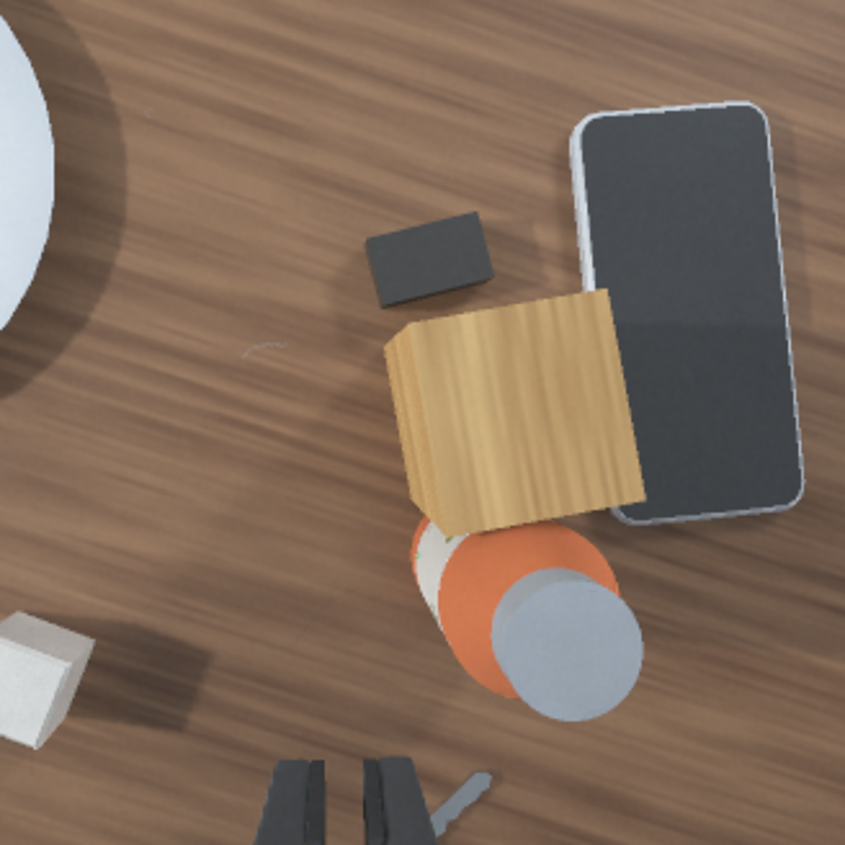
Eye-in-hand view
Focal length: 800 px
Taken left-right from the claw, the phone near (694,305) is located 12 cm to the right.
For the TCP to aim directly at the block near (428,261), the required in-plane correction is 3 cm to the right and 11 cm up.
The lateral correction needed for the block near (24,678) is to the left.
The side-to-side move that centers the gripper on the block near (513,413) is 4 cm to the right.
Of the bottle and the spot at (179,516), the fingers are closer to the bottle.
Moving straight along its axis, the tool tip reaches the level of the block near (513,413) after 7 cm.
The up/down move of the end effector in its own frame that lines it up with the phone near (694,305) is 9 cm up.
In the gripper frame, the vertical correction needed to align with the block near (513,413) is 6 cm up.
